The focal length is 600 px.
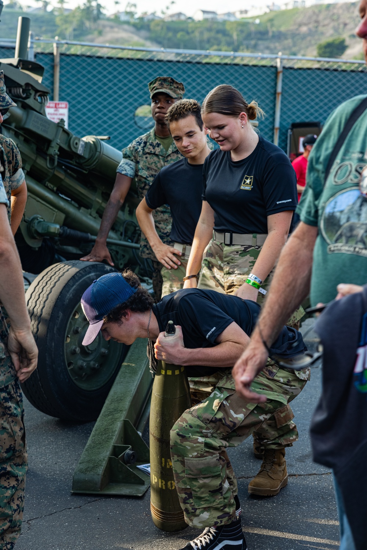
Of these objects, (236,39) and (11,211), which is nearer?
(11,211)

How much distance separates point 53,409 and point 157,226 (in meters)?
1.53

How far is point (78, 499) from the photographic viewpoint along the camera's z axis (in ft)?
9.71

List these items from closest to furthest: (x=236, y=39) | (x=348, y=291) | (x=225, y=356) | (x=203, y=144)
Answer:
(x=348, y=291), (x=225, y=356), (x=203, y=144), (x=236, y=39)

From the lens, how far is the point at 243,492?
3021mm

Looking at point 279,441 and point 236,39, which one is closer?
point 279,441

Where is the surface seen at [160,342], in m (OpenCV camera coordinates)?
(-0.10, 0.28, 2.49)

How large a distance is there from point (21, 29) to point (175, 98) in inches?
52.6

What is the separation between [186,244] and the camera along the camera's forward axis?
3.76 metres

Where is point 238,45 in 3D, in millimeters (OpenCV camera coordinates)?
(7173, -30034, 78062)

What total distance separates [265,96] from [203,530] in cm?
703

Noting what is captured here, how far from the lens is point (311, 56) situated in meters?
75.2

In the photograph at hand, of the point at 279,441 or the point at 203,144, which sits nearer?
the point at 279,441

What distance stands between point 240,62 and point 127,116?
196cm

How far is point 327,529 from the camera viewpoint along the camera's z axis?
2.66 metres

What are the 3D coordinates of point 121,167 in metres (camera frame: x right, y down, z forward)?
(-0.46, -0.80, 4.43)

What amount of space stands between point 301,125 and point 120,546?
7.20 meters

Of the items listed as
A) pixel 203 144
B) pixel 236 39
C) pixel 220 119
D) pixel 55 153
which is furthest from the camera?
pixel 236 39

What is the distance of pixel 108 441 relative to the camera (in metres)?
3.15

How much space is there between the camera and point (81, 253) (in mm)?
4770

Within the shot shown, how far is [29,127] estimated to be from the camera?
4047 millimetres

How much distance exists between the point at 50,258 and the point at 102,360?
1128 millimetres

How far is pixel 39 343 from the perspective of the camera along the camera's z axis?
353 cm
